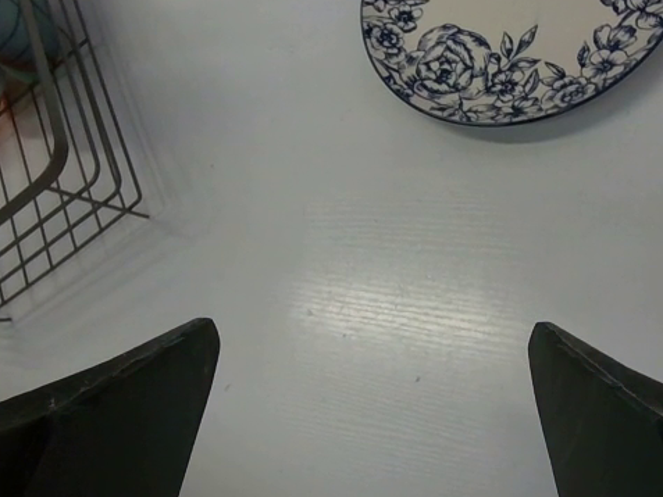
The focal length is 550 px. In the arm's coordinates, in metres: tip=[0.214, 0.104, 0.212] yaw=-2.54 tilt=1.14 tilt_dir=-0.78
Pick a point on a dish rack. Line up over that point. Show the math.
Dish rack: pixel (41, 178)
Spot straight below the gripper: (510, 367)
Error right in the image: about -0.272 m
Error up in the image: about 0.119 m
Image right, in the arm's axes = (cos(yaw), sin(yaw)) = (cos(-2.54), sin(-2.54)) = (-0.824, -0.566)
Image up, in the arm's axes = (-sin(yaw), cos(yaw)) = (0.566, -0.824)
Move = error right * image right + error up * image up = -0.272 * (-0.824, -0.566) + 0.119 * (0.566, -0.824) = (0.291, 0.056) m
Target = tip + move = (0.214, 0.104) + (0.291, 0.056) = (0.505, 0.160) m
Distance to move = sqrt(0.291^2 + 0.056^2) = 0.296 m
Lined up already (within 0.02 m)? 0.296 >= 0.02, so no
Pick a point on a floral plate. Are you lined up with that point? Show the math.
Floral plate: pixel (495, 31)
Spot straight below the gripper: (510, 367)
Error right in the image: about 0.003 m
Error up in the image: about 0.225 m
Image right, in the arm's axes = (cos(yaw), sin(yaw)) = (cos(-2.54), sin(-2.54)) = (-0.824, -0.566)
Image up, in the arm's axes = (-sin(yaw), cos(yaw)) = (0.566, -0.824)
Move = error right * image right + error up * image up = 0.003 * (-0.824, -0.566) + 0.225 * (0.566, -0.824) = (0.125, -0.187) m
Target = tip + move = (0.214, 0.104) + (0.125, -0.187) = (0.339, -0.083) m
Distance to move = sqrt(0.125^2 + (-0.187)^2) = 0.225 m
Lined up (within 0.02 m)? 0.225 >= 0.02, so no
